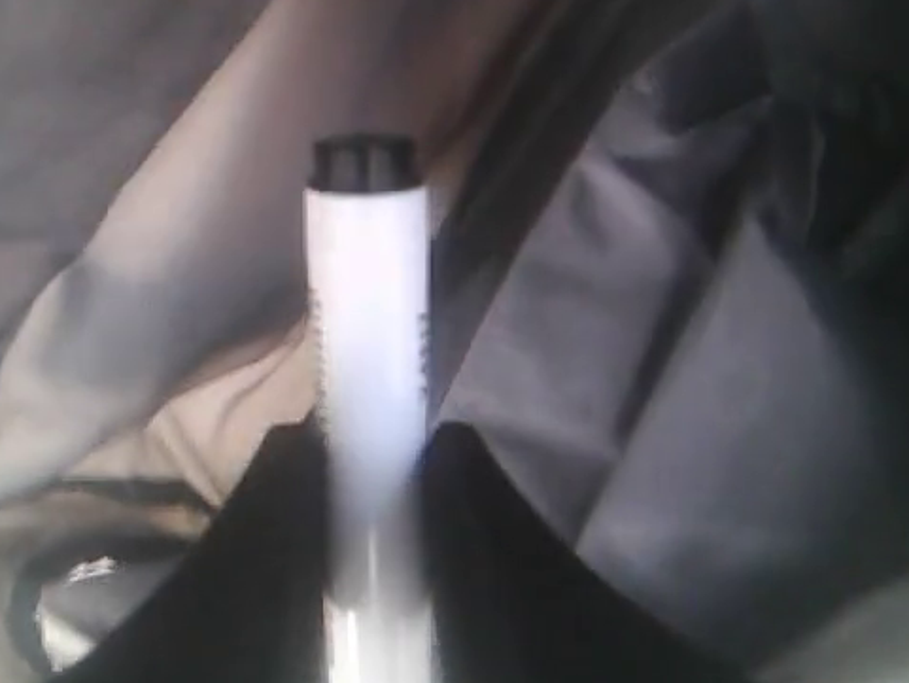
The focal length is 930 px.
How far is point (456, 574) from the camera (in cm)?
8.8
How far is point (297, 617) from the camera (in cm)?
8.8
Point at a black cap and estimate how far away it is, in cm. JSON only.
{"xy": [361, 163], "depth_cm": 10.2}
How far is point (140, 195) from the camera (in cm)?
20.9
